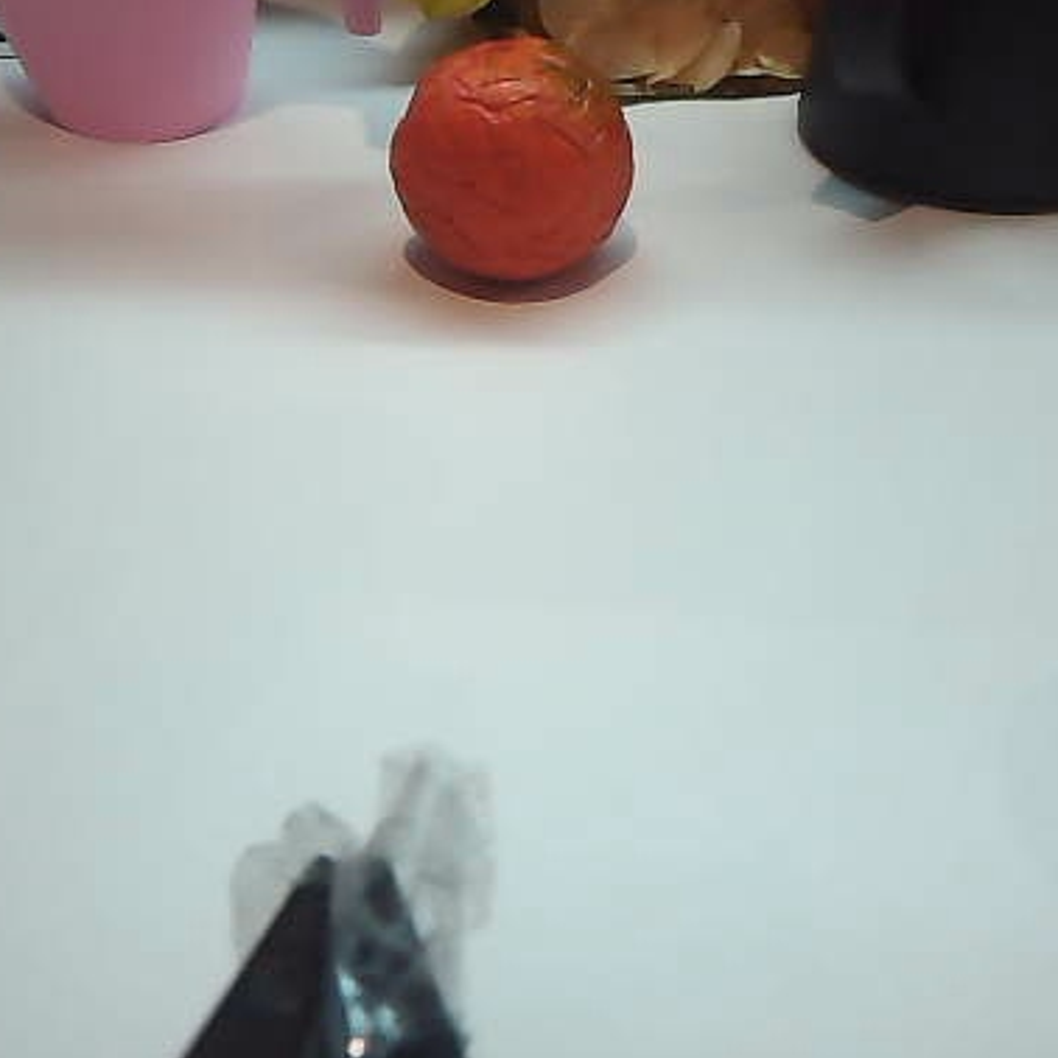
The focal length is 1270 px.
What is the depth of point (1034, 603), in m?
0.285
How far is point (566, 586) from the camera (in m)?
0.295
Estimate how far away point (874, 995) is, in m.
0.215
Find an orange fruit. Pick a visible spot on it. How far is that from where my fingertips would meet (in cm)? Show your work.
Where the fingertips would meet: at (350, 883), depth ≈ 9.6 cm
Orange fruit: at (513, 146), depth ≈ 36.2 cm
Forward = object depth - fingertip depth = 36.2 - 9.6 = 26.6 cm
Right of the fingertips ≈ 2.1 cm
Down from the fingertips ≈ -10.6 cm
Total distance = √(forward² + right² + down²) = √(26.6² + 2.1² + (-10.6)²) = 28.7 cm
